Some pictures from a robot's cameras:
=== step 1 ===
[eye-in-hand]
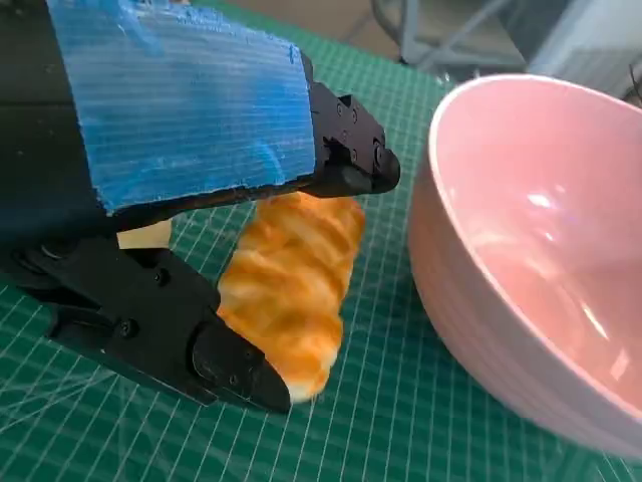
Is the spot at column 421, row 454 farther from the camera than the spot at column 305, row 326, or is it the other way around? the spot at column 421, row 454
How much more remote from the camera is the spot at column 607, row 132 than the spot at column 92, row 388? 6.7 centimeters
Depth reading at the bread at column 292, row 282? 16.9 centimeters
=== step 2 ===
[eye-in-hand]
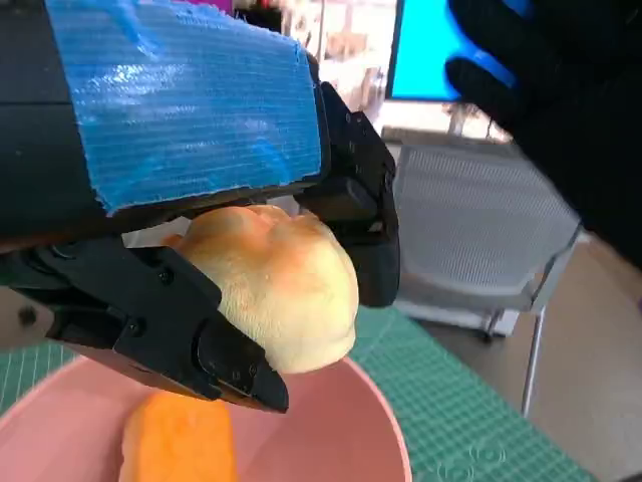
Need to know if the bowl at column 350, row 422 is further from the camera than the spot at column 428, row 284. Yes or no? no
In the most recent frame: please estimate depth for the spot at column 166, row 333 8.7 centimeters
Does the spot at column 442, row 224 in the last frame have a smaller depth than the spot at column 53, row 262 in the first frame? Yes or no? no
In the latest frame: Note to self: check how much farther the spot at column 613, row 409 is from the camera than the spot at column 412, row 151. 31.2 centimeters
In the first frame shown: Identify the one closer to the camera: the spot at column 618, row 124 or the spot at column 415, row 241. the spot at column 415, row 241
